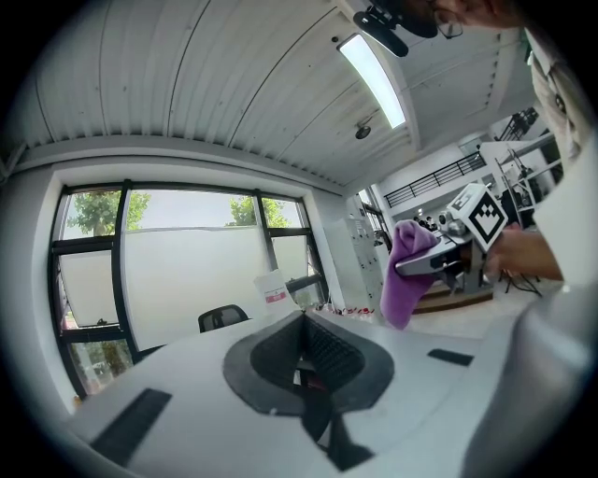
What's the range from the camera to pixel column 202, row 142? (Unit: m) Number only.
1.25
Distance of pixel column 223, row 128 relative to pixel column 333, row 170? (Unit: m) Number only.
2.04
Please tell me the depth of pixel column 319, row 253 as seen from the camera. (Unit: m) Number only.
2.46
Could you check if pixel column 333, row 170 is closer to the camera than 4.3 m? Return a boolean.
true
Pixel column 395, row 253 or pixel column 201, row 170: which one is nearer the camera?
pixel column 395, row 253
Check which of pixel column 223, row 128 and pixel column 371, row 153 is farther from the camera.
pixel column 371, row 153
Between pixel column 201, row 170 and pixel column 202, row 142, how far is it? (Unit: m) Number only.
0.35
